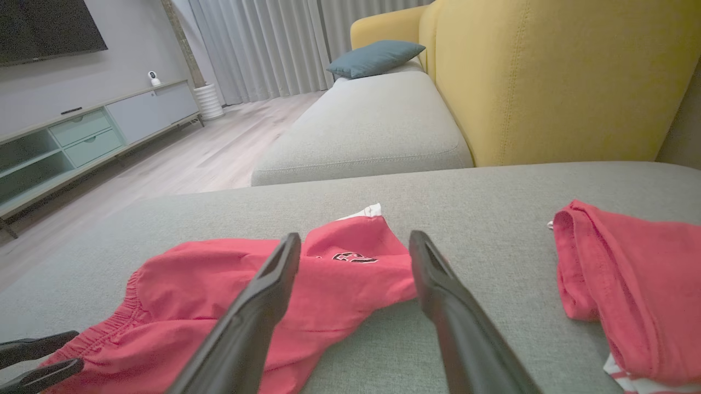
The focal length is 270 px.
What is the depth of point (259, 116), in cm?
291.9
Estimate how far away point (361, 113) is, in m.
0.819
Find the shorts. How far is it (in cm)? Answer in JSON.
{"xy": [219, 295], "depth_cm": 21.2}
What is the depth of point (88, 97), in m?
2.121
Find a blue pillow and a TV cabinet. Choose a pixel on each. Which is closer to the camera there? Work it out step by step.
Blue pillow: pixel (375, 58), depth: about 151.3 cm
TV cabinet: pixel (82, 137), depth: about 180.4 cm
Comparison: 151.3 < 180.4
Answer: blue pillow
